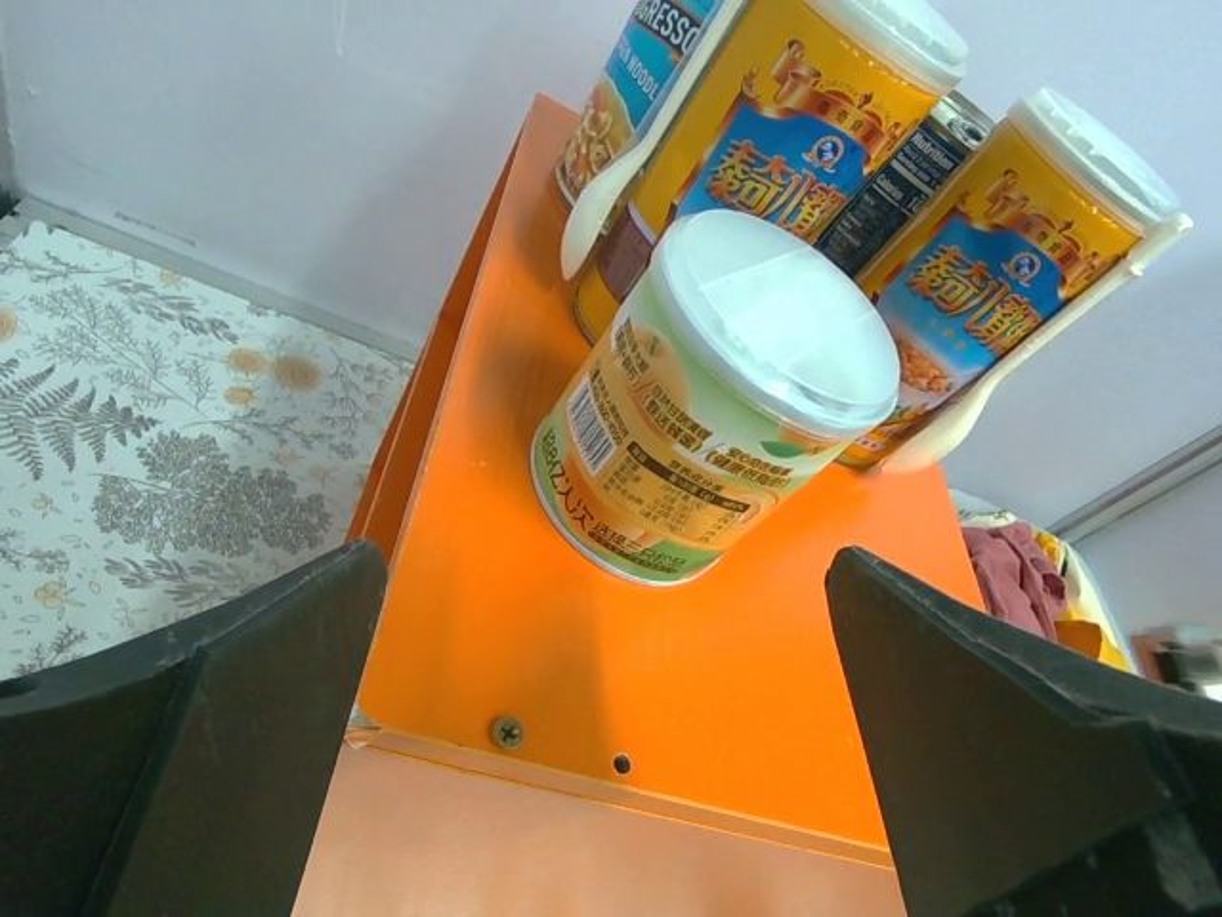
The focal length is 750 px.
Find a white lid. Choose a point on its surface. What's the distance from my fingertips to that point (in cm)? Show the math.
Where the fingertips would meet: at (597, 562), depth ≈ 14.9 cm
White lid: at (787, 325), depth ≈ 18.2 cm
Ahead = object depth - fingertip depth = 18.2 - 14.9 = 3.3 cm
Right of the fingertips ≈ 4.6 cm
Down from the fingertips ≈ -5.4 cm
Distance = √(ahead² + right² + down²) = √(3.3² + 4.6² + (-5.4)²) = 7.8 cm
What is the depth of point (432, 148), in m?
0.589
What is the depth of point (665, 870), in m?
0.232
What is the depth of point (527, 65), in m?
0.540
